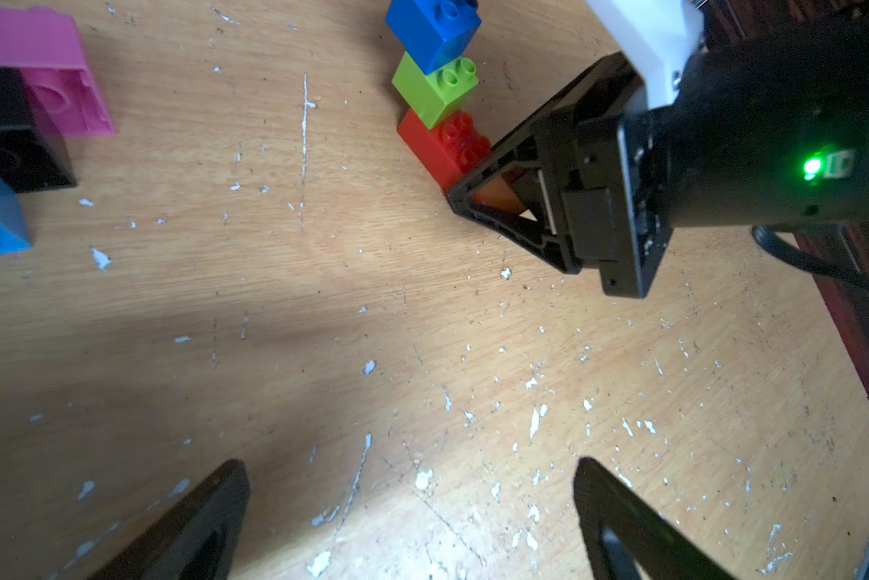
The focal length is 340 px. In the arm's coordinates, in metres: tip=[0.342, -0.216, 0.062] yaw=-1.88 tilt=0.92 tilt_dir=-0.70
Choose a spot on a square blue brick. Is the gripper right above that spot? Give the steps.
Square blue brick: at (433, 17)
Spot straight below the gripper: (344, 455)
Error right in the image ≈ 0.007 m
Error up in the image ≈ 0.165 m
Image right, in the arm's axes = (cos(yaw), sin(yaw)) = (cos(-1.88), sin(-1.88)) = (-0.304, -0.953)
Image up, in the arm's axes = (-sin(yaw), cos(yaw)) = (0.953, -0.304)
Move = error right × image right + error up × image up = 0.007 × (-0.304, -0.953) + 0.165 × (0.953, -0.304) = (0.155, -0.057) m
Target = tip + move = (0.342, -0.216) + (0.155, -0.057) = (0.497, -0.273) m
Length of the move = √(0.155² + (-0.057)²) = 0.165 m
Lined up (within 0.02 m)? 0.165 ≥ 0.02, so no
